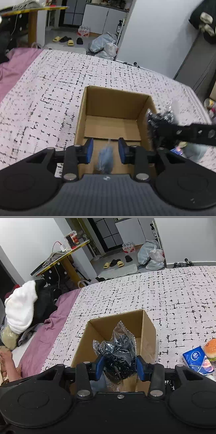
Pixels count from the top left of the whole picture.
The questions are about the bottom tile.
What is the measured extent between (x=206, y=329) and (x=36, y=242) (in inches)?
78.84

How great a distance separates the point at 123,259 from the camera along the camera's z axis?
80.68 inches

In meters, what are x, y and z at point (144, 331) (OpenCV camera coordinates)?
(0.065, 0.010, 0.214)

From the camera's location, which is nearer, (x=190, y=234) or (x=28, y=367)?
(x=28, y=367)

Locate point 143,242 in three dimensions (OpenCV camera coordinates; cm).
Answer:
(69.8, -174.9, 207.7)

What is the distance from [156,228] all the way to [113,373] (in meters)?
1.618

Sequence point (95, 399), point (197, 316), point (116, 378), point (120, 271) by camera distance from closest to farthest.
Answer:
point (95, 399) < point (116, 378) < point (197, 316) < point (120, 271)

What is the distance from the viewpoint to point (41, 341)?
0.586 m

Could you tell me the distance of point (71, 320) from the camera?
0.582 metres

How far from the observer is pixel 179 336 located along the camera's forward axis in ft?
0.925

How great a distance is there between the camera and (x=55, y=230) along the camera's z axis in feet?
3.929

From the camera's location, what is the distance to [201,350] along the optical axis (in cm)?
21.2

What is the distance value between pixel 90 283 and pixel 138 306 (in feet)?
2.877

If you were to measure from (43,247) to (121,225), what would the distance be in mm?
1586

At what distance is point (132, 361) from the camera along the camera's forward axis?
12.7 centimetres

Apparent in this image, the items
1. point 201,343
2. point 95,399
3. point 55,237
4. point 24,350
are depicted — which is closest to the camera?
point 95,399

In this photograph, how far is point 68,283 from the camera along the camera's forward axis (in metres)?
1.416

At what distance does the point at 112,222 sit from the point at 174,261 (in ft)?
7.046

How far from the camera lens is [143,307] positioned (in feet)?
1.348

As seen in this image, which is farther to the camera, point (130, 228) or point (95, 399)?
point (130, 228)

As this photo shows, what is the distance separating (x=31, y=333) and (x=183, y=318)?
2.713 ft

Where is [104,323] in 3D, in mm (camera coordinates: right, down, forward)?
(-9, -7, 309)
